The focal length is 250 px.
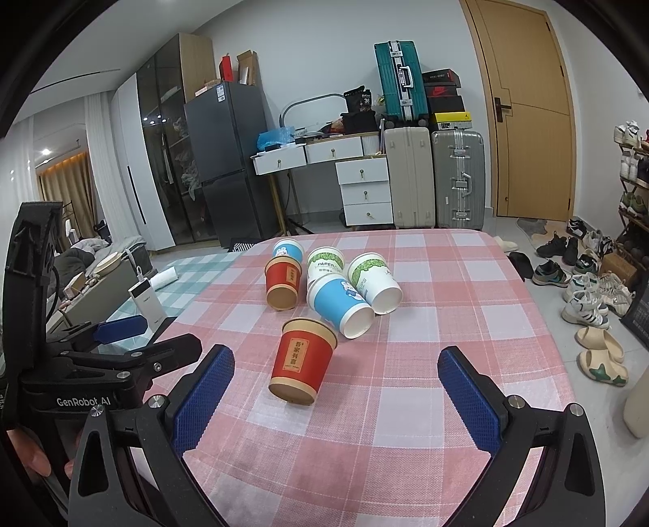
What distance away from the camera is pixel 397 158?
1.559 meters

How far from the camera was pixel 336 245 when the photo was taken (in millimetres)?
657

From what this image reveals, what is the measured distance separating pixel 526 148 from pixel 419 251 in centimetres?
245.1

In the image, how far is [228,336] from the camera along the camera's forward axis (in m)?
0.400

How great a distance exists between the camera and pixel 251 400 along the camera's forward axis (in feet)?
0.919

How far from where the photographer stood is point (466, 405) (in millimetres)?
77

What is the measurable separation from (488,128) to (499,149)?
0.239 metres

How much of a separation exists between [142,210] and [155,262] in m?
0.807

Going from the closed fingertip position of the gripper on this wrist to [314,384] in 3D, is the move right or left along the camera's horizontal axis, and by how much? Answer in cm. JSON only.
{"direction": "left", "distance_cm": 2.1}

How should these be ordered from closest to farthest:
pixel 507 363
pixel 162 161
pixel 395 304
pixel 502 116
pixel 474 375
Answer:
pixel 474 375, pixel 507 363, pixel 395 304, pixel 502 116, pixel 162 161

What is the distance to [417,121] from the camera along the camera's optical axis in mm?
1454

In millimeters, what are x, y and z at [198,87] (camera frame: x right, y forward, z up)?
(-1385, 1684, 1959)

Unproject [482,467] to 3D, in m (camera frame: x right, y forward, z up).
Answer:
(0.142, 0.153, -0.180)

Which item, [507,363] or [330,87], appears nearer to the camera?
[507,363]

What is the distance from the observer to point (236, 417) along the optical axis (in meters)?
0.258

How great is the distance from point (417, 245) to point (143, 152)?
11.251 feet

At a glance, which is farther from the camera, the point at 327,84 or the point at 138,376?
the point at 327,84

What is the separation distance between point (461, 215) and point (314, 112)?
160.6 centimetres

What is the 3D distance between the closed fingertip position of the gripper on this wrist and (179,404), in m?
0.084

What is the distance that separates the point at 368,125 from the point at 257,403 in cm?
185.2

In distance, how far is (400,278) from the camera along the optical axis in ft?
1.533

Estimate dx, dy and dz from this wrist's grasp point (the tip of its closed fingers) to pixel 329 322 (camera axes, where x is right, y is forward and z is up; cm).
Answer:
(-0.7, 22.8, -2.7)

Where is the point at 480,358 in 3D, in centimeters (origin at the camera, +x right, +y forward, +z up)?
(19.0, 26.9, -10.3)

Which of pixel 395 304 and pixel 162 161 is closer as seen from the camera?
pixel 395 304

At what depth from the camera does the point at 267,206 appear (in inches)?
86.71

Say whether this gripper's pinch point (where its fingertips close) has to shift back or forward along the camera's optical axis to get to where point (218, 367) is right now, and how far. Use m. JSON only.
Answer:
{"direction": "back", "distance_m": 0.035}

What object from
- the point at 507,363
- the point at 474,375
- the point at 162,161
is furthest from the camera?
the point at 162,161
